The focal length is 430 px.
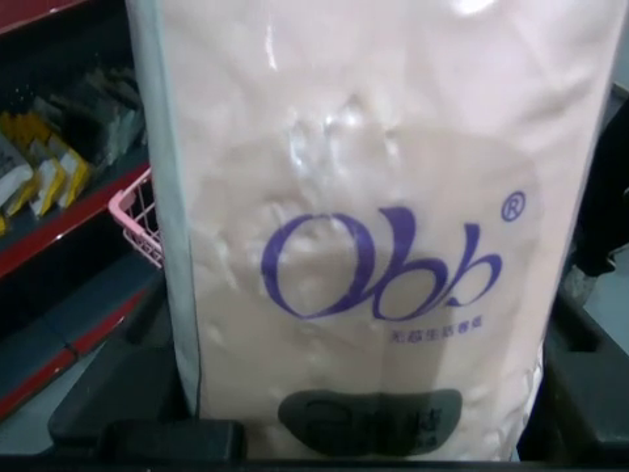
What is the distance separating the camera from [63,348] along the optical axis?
1.146 meters

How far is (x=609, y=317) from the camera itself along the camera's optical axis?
1434 millimetres

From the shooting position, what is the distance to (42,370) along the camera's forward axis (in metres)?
1.117

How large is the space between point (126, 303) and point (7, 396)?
35.6 cm

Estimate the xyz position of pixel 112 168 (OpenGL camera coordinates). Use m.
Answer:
(-0.444, 0.148, -0.942)

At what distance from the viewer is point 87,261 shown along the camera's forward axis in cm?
123.8

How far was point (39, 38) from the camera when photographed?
92.2cm

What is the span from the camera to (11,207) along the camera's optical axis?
2.807 ft

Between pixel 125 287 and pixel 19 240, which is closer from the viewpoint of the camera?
pixel 19 240

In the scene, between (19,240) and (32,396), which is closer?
(19,240)

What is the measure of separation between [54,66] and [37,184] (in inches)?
12.27

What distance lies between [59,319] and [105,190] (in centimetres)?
47.5

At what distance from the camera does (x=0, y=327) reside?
113.2cm

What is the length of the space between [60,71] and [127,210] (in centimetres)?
56.1

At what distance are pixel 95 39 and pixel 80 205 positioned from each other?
41.3 cm

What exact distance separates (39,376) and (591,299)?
1696 millimetres

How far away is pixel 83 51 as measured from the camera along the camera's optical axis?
1.010m

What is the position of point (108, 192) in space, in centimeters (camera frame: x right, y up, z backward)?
(-44.7, 9.5, -92.9)

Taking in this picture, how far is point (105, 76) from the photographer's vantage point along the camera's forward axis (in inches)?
40.28

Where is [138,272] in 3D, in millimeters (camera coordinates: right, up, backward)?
(-515, -107, -1256)
